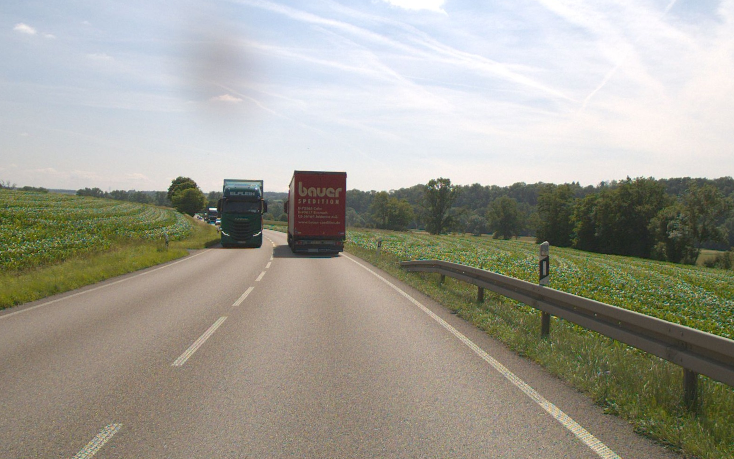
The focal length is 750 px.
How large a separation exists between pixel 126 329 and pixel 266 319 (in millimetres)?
2212

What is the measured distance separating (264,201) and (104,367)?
42.2 m

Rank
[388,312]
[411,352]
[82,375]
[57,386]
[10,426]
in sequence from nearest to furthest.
[10,426] → [57,386] → [82,375] → [411,352] → [388,312]

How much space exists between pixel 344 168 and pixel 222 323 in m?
24.5

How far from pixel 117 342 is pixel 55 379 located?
2.29 m

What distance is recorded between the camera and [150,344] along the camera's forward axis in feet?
31.5

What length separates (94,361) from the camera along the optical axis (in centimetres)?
831

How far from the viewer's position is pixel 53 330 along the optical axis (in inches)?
420

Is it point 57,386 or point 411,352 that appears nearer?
point 57,386

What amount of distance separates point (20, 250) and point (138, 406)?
894 inches

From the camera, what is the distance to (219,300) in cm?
1492

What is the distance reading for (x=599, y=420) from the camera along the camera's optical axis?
6093mm

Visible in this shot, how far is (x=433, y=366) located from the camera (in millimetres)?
8231

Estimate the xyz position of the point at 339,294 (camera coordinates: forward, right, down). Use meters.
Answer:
(16.51, -0.60, 1.34)

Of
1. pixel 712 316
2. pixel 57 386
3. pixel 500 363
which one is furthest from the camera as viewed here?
pixel 712 316

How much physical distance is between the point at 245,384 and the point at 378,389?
4.15ft

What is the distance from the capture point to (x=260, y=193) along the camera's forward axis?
47376 millimetres

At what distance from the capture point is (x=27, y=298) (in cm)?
1428

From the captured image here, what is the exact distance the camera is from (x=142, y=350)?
9038mm

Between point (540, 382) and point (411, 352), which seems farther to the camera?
point (411, 352)

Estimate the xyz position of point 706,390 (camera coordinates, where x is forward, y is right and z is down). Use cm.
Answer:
(602, 269, 122)

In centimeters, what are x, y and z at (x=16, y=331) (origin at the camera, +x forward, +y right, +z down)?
(1061, -496, 138)

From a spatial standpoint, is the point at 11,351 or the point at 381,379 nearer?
the point at 381,379
